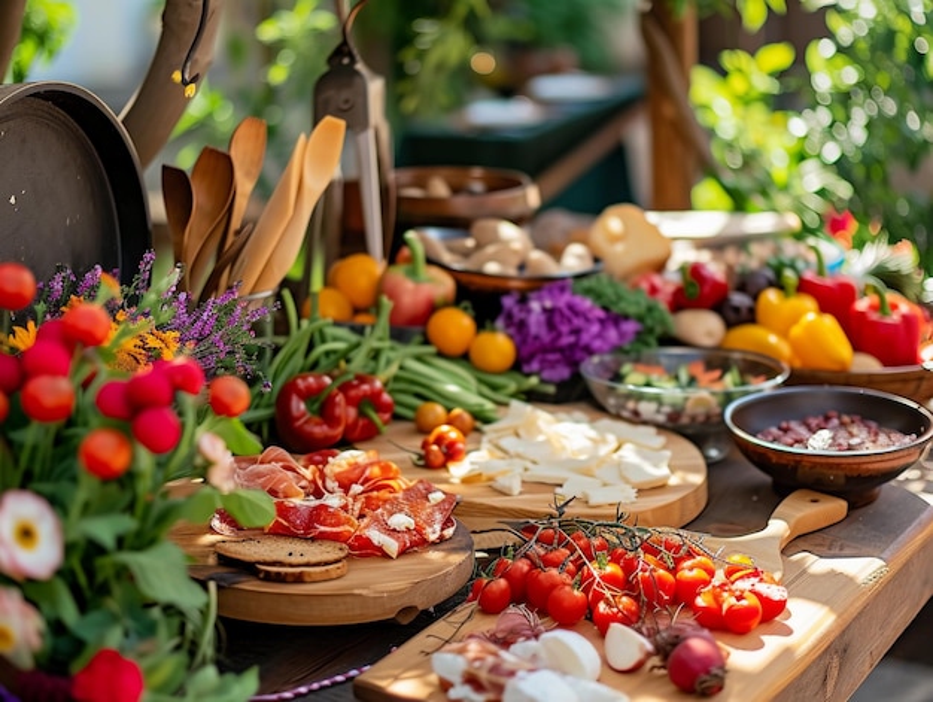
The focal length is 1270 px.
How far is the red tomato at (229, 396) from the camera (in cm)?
135.9
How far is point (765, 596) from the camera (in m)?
1.758
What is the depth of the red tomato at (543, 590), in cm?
175.7
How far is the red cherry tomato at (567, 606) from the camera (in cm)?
171.2
